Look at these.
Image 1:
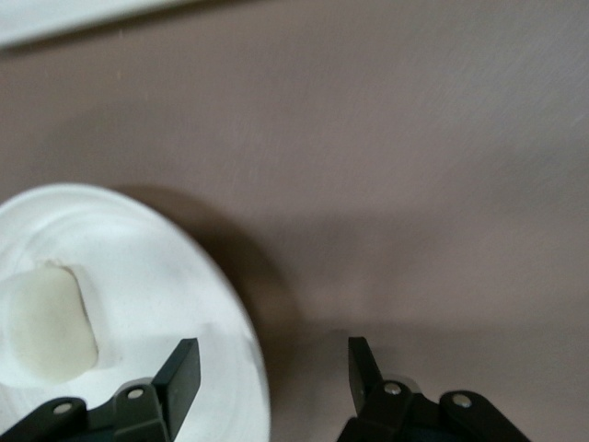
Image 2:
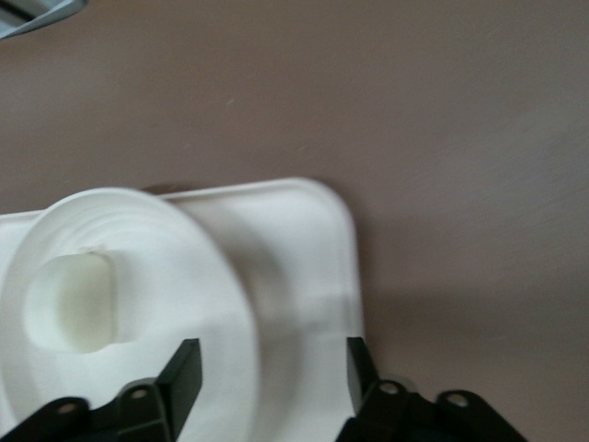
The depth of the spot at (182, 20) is twenty-three centimetres.
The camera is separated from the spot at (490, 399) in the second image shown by eighteen centimetres.
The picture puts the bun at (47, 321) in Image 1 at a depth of eighteen centimetres.
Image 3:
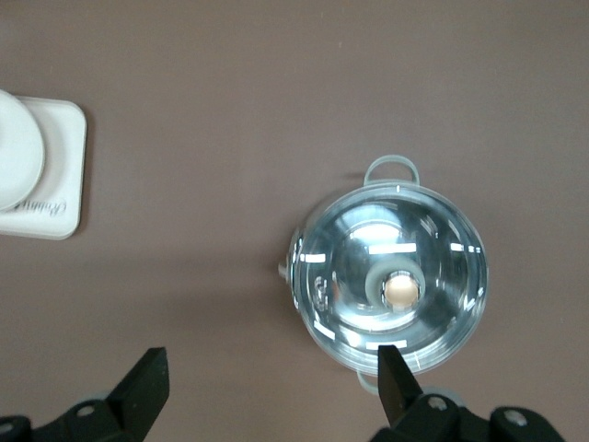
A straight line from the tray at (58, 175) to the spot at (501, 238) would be seventy-three centimetres long.
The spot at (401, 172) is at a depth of fifty-seven centimetres.
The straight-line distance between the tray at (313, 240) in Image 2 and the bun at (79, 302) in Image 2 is fourteen centimetres.
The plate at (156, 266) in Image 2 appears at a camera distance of twenty-three centimetres.
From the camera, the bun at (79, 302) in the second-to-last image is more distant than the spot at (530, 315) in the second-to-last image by three centimetres.
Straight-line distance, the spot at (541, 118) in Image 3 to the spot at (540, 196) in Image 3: twelve centimetres.
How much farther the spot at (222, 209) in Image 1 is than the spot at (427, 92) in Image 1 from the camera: three centimetres.
